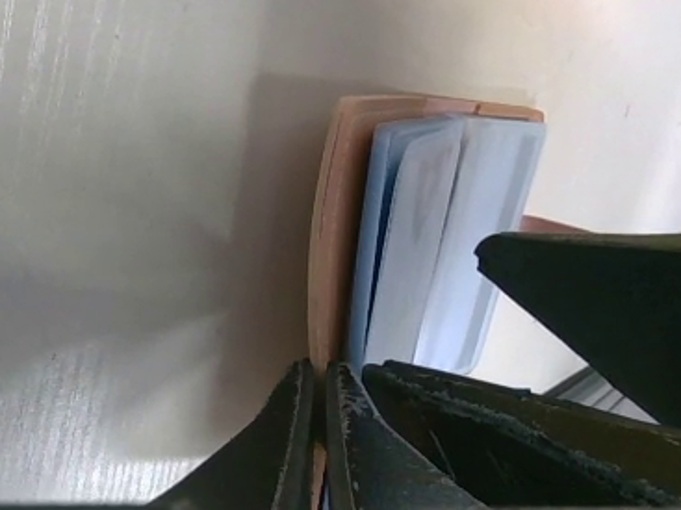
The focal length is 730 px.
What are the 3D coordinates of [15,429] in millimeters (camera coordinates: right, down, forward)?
(-54, 29, 118)

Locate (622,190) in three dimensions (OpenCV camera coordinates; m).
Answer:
(0.168, -0.038, 0.437)

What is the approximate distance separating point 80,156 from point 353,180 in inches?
2.04

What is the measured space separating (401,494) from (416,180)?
3.72 inches

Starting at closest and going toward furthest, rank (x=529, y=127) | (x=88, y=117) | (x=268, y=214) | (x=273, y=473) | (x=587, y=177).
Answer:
(x=273, y=473)
(x=88, y=117)
(x=268, y=214)
(x=529, y=127)
(x=587, y=177)

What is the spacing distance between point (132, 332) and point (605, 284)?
11.8 centimetres

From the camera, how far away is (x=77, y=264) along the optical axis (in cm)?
11.8

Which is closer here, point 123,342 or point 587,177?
point 123,342

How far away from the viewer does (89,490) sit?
0.138 meters

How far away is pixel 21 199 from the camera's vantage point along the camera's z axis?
10.6cm

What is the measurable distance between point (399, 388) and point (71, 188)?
0.243 ft

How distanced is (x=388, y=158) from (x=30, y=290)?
0.072 m

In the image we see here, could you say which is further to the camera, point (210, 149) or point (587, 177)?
point (587, 177)

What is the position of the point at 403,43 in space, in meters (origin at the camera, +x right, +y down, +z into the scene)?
(0.015, -0.051, 0.178)

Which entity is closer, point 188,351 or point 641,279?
point 188,351

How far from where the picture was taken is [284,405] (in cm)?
11.4

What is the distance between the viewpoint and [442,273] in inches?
7.89

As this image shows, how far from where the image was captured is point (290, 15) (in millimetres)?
141

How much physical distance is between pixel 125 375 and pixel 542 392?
0.353 metres

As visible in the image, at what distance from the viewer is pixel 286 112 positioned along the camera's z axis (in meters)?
0.150

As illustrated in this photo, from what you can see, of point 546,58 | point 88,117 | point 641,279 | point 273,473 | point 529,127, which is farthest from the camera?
point 546,58

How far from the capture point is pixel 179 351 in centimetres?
14.6

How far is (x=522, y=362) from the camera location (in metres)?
0.377
